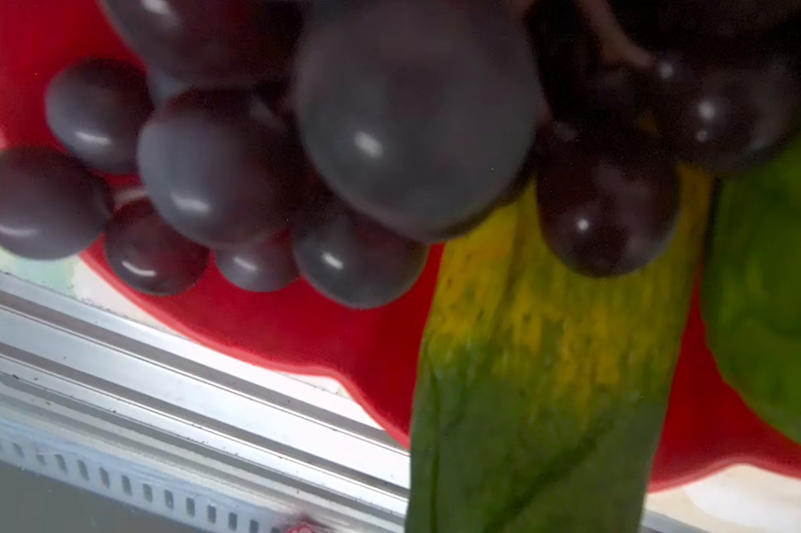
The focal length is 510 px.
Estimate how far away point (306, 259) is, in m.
0.069
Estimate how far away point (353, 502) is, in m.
0.230
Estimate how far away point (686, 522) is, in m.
0.216
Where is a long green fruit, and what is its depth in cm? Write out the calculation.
Location: (528, 468)
Endpoints: (413, 404), (653, 459)
Size in pixels = sqrt((653 - 413)^2 + (459 - 404)^2) = 246 px
True size: about 4.0 cm
Depth = focal length * true size / size in pixels = 510 * 4.0 / 246 = 8.3 cm
